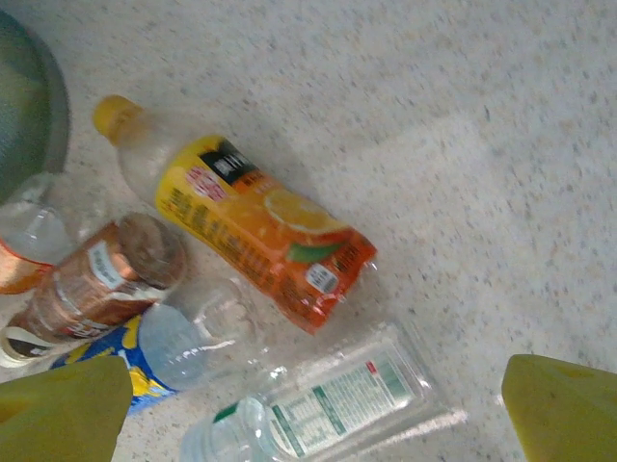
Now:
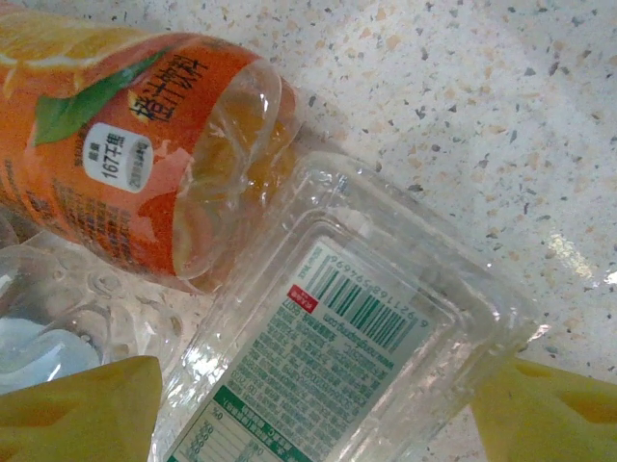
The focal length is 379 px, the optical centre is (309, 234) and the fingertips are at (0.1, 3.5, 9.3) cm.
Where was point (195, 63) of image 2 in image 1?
[356, 249]
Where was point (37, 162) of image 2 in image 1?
[283, 265]
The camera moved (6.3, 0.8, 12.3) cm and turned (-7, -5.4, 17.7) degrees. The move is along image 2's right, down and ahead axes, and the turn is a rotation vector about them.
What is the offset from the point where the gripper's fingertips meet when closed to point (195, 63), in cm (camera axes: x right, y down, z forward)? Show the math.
Match in image 1: (356, 249)
Lens distortion: small
Without the rotation = (356, 249) rotated by (7, 5.4, -17.7) degrees = (388, 182)
Parallax in x = 388 - 195 = 193 px
Pixels from centre = 388 - 309 = 79 px
Depth = (focal length * move right - pixels from centre * move ahead) / parallax = (379 * 6.3 - 79 * 12.3) / 193 = (2387.7 - 971.7) / 193 = 1416 / 193 = 7.3 cm
Right of the camera = (x - centre x) * depth / focal length = (195 - 309) * 7.3 / 379 = -2.2 cm
Down from the camera = (y - centre y) * depth / focal length = (63 - 234) * 7.3 / 379 = -3.3 cm
Offset = (right, down, depth) - fingertips = (-2.2, -3.3, 7.3) - (0.1, 3.5, 9.3) = (-2.3, -6.8, -2.0) cm
Is that point where the fingertips would close? no
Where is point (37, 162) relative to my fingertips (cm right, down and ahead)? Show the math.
Match in image 1: (283, 265)
Lens distortion: small
Without the rotation = (283, 265) rotated by (7, 5.4, -17.7) degrees = (322, 220)
Parallax in x = 322 - 37 = 285 px
Pixels from centre = 322 - 309 = 13 px
Depth = (focal length * move right - pixels from centre * move ahead) / parallax = (379 * 6.3 - 13 * 12.3) / 285 = (2387.7 - 159.9) / 285 = 2227.8 / 285 = 7.8 cm
Right of the camera = (x - centre x) * depth / focal length = (37 - 309) * 7.8 / 379 = -5.6 cm
Down from the camera = (y - centre y) * depth / focal length = (162 - 234) * 7.8 / 379 = -1.5 cm
Offset = (right, down, depth) - fingertips = (-5.6, -1.5, 7.8) - (0.1, 3.5, 9.3) = (-5.7, -5.0, -1.5) cm
Is that point where the fingertips would close? no
